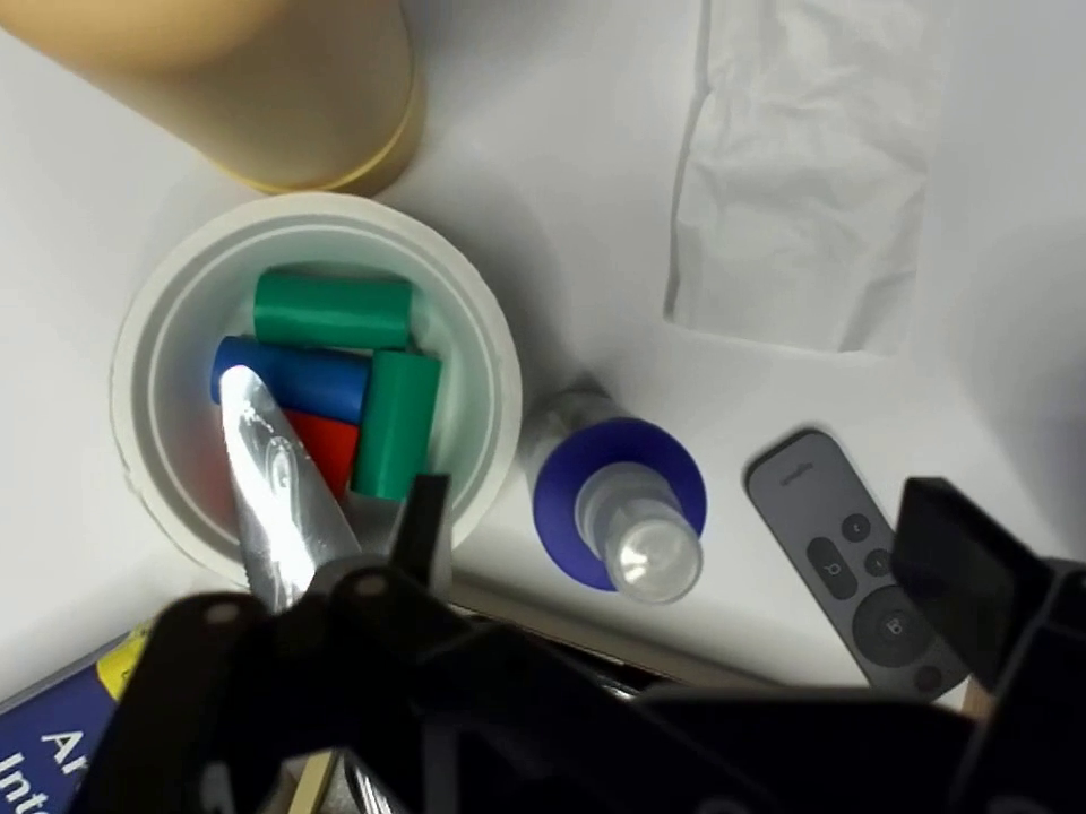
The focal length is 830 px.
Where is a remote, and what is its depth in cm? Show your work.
Location: (818, 509)
Endpoints: (776, 445), (939, 695)
Span in the image = sqrt((939 - 776)**2 + (695 - 445)**2) = 298 px
Actual span ~ 14.2 cm
Depth = focal length * actual span / span in the image = 830 * 14.2 / 298 = 39.6 cm
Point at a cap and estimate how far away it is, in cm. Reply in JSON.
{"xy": [654, 560], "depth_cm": 18.8}
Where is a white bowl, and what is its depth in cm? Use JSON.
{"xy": [144, 462], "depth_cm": 31.4}
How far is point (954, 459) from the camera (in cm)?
38.1
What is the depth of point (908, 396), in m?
0.378
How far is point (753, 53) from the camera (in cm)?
36.1
